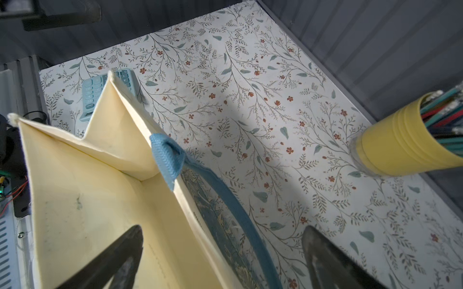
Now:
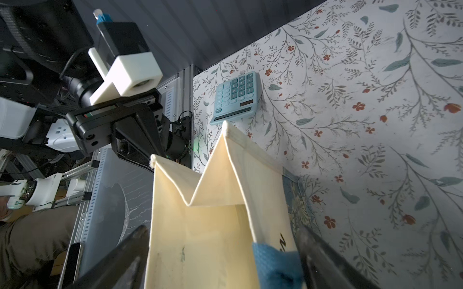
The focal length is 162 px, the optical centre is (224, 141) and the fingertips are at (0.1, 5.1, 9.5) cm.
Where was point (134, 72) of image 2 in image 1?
out of view
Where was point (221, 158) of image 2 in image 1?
[111, 99]
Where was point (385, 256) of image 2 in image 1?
[238, 181]
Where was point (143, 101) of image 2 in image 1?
out of view
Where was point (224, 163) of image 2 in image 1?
[114, 105]
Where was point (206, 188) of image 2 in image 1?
[98, 127]
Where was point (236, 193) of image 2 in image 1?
[131, 143]
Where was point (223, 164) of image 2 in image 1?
[114, 106]
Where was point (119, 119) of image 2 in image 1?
out of view
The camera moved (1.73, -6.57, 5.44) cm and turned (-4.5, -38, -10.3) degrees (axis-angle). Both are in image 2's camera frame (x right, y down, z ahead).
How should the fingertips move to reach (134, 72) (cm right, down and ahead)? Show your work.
Match in image 1: out of view, so can't triangulate
Depth ≈ 11.4 cm
Right of the camera ≈ -6.3 cm
Down from the camera ≈ -4.6 cm
From the fingertips = (right, down, depth) - fingertips = (-6.3, -4.6, 11.4) - (0.1, 5.1, 9.5) = (-6.4, -9.7, 1.9) cm
Would the fingertips close on that exact spot? no
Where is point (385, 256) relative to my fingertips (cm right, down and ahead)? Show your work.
Match in image 1: (238, 181)
Lens distortion: small
With the camera's turn undone = (238, 181) rotated by (4.5, 38, 10.3) degrees = (362, 193)
Parallax in y = 193 - 256 = -63 px
Pixels from centre = 193 - 141 = 52 px
Depth = (focal length · move down - pixels from centre · move ahead) / parallax = (162 · (-6.57) - 52 · 5.44) / (-63) = (-1064.34 - 282.88) / (-63) = -1347.22 / (-63) = 21.4 cm
Right of the camera ≈ 21.3 cm
Down from the camera ≈ 14.2 cm
From the fingertips = (right, down, depth) - fingertips = (21.3, 14.2, 21.4) - (0.1, 5.1, 9.5) = (21.2, 9.1, 11.9) cm
Would the fingertips close on that exact spot? no
